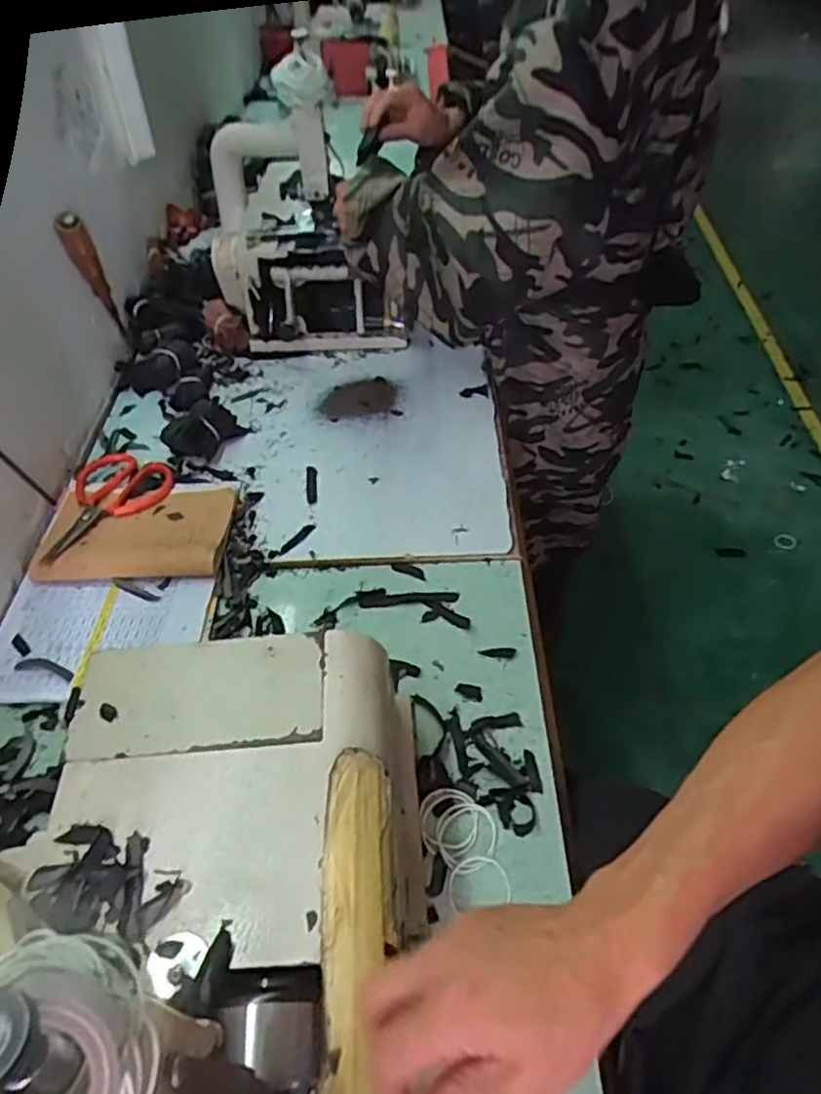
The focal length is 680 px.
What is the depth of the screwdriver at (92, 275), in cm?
94.4
